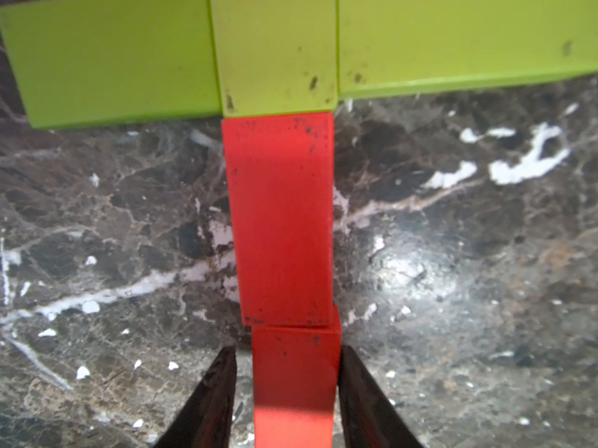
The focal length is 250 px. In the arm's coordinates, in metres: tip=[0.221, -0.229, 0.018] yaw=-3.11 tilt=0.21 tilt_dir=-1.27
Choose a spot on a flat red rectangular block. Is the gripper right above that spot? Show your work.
Flat red rectangular block: at (280, 217)
Going straight down, the gripper lands at: (285, 359)
Gap right in the image: about 0.000 m
Gap up in the image: about 0.055 m
Image right, in the arm's axes = (cos(yaw), sin(yaw)) = (cos(-3.11), sin(-3.11)) = (-1.000, -0.032)
Image up, in the arm's axes = (-sin(yaw), cos(yaw)) = (0.032, -1.000)
Move = gap right * image right + gap up * image up = 0.000 * (-1.000, -0.032) + 0.055 * (0.032, -1.000) = (0.002, -0.055) m
Goal = tip + move = (0.221, -0.229) + (0.002, -0.055) = (0.223, -0.284) m
Distance to move = sqrt(0.002^2 + (-0.055)^2) = 0.055 m
Lined up (within 0.02 m)? 0.055 >= 0.02, so no
